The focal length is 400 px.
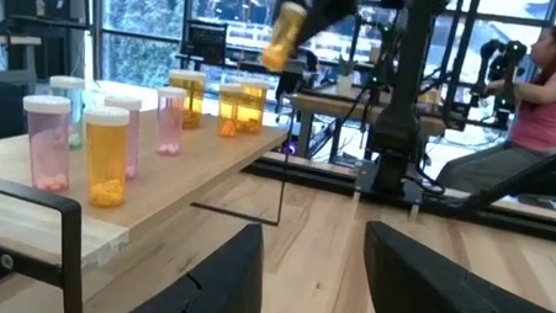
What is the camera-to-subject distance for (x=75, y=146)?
35.4cm

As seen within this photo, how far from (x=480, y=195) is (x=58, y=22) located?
13.205 feet

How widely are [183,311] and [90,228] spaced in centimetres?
18.8

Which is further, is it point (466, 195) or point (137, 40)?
point (137, 40)

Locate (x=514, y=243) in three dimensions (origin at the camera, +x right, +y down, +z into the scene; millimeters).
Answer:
(389, 143, 648)

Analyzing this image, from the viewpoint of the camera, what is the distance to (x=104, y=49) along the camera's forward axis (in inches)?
183.87

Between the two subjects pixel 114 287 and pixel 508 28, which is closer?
pixel 114 287

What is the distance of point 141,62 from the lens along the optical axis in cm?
460.4

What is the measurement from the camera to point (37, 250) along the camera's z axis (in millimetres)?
195

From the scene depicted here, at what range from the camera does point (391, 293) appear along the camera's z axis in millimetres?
86

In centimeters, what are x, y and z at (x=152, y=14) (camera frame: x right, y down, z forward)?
(-139.5, -157.6, 446.6)

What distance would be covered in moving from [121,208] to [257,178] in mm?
540

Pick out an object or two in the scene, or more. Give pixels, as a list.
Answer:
- person (550,81)

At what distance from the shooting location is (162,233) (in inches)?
20.72

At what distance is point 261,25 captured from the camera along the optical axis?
418.9cm

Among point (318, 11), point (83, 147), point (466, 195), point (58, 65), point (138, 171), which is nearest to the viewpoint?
point (138, 171)

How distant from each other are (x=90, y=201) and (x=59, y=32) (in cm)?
413.4

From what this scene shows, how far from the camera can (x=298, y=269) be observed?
48.5 centimetres
